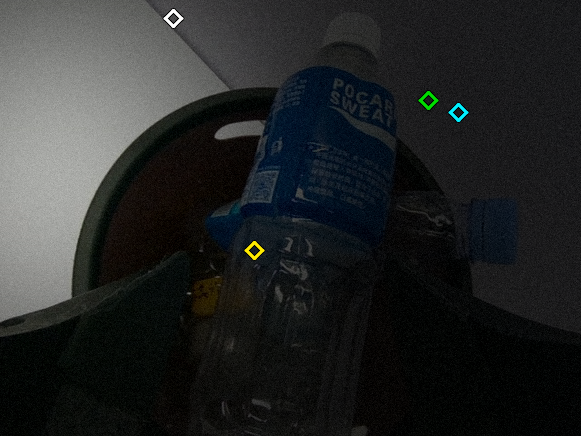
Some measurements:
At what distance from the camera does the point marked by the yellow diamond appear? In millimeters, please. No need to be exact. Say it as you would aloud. One hundred thirty-eight millimetres
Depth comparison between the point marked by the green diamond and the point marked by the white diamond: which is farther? The point marked by the white diamond
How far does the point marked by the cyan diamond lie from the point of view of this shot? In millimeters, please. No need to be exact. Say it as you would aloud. Two hundred seventy-seven millimetres
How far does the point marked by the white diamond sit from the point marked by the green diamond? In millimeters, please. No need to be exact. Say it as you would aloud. Three hundred fifty-seven millimetres
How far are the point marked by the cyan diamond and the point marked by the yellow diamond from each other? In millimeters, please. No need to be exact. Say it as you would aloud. Two hundred twenty millimetres
